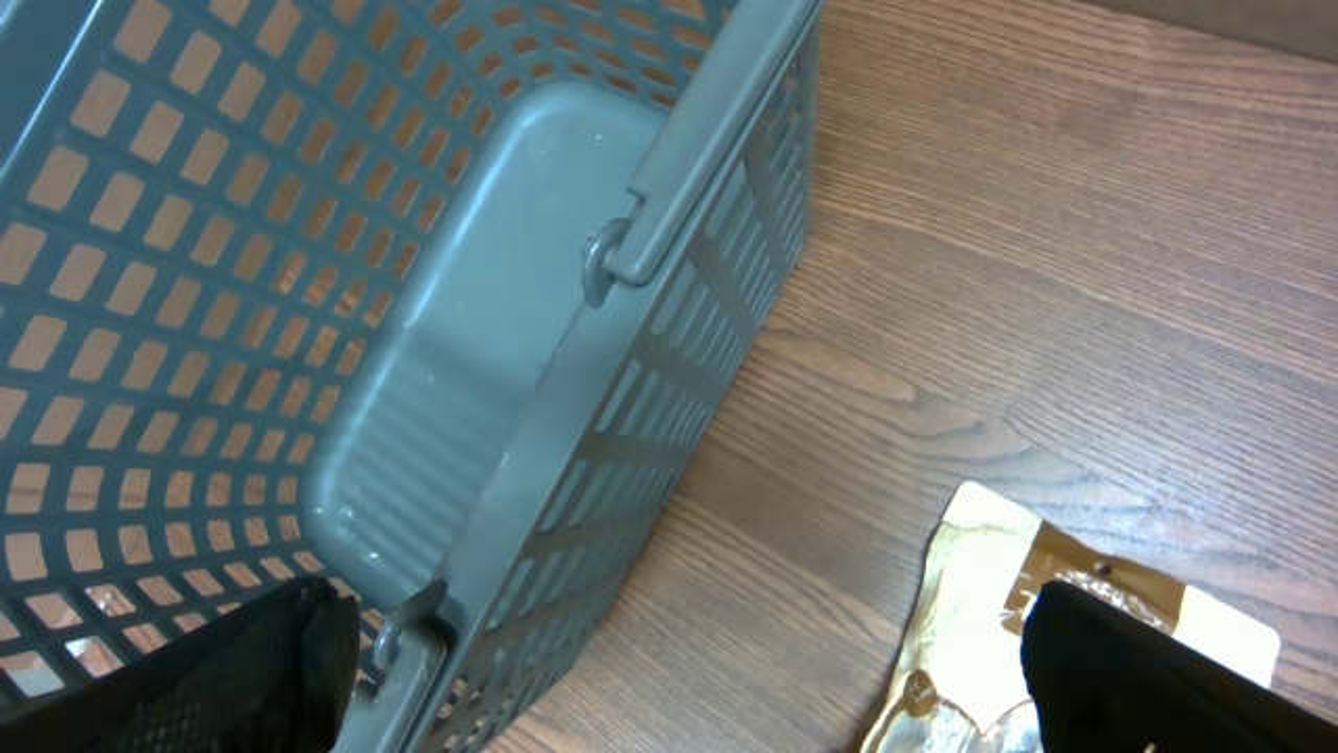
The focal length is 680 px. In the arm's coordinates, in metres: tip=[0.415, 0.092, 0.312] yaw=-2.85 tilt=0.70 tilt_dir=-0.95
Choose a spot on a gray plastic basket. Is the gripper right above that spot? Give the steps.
Gray plastic basket: at (402, 237)
Going straight down, the gripper lands at: (810, 542)
Gap right in the picture: about -0.251 m
Gap up in the picture: about 0.190 m
Picture right, in the arm's axes = (cos(yaw), sin(yaw)) = (cos(-2.85), sin(-2.85)) = (-0.958, -0.287)
Picture up, in the arm's axes = (-sin(yaw), cos(yaw)) = (0.287, -0.958)
Move = gap right * picture right + gap up * picture up = -0.251 * (-0.958, -0.287) + 0.190 * (0.287, -0.958) = (0.295, -0.110) m
Target = tip + move = (0.415, 0.092) + (0.295, -0.110) = (0.710, -0.018) m
Length of the move = sqrt(0.295^2 + (-0.110)^2) = 0.315 m
Lined up (within 0.02 m)? 0.315 >= 0.02, so no
